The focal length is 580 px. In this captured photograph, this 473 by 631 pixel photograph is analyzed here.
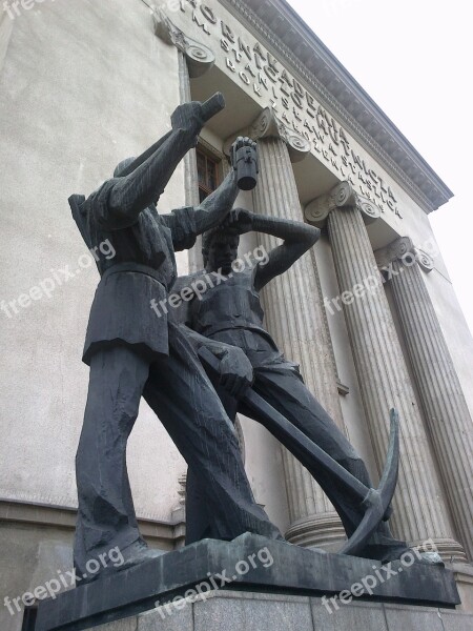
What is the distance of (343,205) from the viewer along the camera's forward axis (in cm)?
1667

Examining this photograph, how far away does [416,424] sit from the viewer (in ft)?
42.5

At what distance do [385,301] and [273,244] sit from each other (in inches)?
179

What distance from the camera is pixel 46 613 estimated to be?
2.73 m

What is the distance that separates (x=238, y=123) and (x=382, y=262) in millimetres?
7201

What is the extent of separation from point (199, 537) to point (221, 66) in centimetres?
1237

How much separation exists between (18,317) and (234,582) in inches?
200

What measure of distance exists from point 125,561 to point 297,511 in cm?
759

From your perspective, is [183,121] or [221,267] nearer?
[183,121]

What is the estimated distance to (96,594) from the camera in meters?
2.51

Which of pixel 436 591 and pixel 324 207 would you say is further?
pixel 324 207

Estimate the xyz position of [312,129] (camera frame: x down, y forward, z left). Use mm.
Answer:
(-5260, 16516, -2161)

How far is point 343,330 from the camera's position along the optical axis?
16.1 metres

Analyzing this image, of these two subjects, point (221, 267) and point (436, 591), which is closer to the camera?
point (436, 591)

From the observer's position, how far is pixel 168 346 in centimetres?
328

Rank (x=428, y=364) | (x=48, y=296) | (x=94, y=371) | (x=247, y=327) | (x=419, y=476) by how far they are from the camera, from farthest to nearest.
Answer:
(x=428, y=364) → (x=419, y=476) → (x=48, y=296) → (x=247, y=327) → (x=94, y=371)

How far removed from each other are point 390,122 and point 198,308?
1823 cm

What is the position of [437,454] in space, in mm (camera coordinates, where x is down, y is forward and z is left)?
(3609, 15094, -5216)

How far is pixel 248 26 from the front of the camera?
51.1 feet

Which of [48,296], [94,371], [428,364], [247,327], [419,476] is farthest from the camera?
[428,364]

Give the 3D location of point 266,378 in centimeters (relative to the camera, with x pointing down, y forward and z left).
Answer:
(40, 375, -19)

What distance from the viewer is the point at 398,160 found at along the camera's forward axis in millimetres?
21172

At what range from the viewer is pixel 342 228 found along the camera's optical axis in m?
16.5
